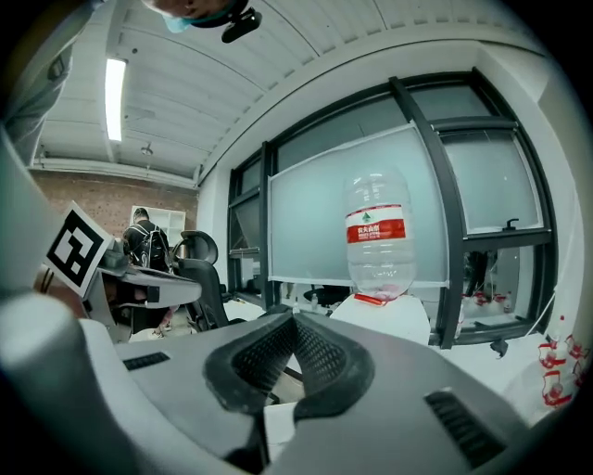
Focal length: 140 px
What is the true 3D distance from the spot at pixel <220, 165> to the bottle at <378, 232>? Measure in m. 2.55 m
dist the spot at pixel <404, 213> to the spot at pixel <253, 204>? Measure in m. 1.81 m
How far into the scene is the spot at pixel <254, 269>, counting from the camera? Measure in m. 1.90 m
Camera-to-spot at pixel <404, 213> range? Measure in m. 0.34 m
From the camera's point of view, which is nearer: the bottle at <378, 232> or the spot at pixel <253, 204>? The bottle at <378, 232>
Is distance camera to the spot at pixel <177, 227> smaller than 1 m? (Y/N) N
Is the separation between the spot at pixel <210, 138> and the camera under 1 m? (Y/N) N
